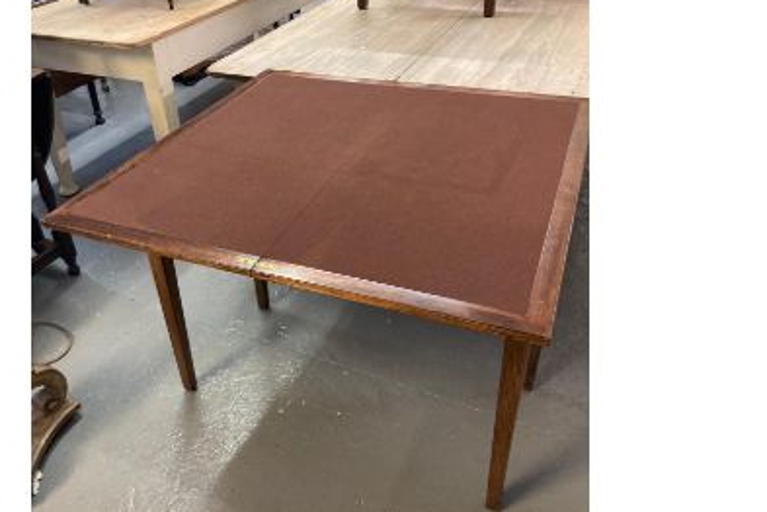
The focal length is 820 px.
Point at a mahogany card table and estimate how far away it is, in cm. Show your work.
Location: (365, 210)
Opposite edges: (61, 206), (568, 229)
Span in the image = √((568 − 61)² + (229 − 206)²) = 508 px
Real span ≈ 88.0 cm
Depth = focal length × real span / span in the image = 820 × 88.0 / 508 = 142.0 cm
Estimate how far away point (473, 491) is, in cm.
150.9
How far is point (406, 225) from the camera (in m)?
1.330
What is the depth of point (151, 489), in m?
1.552
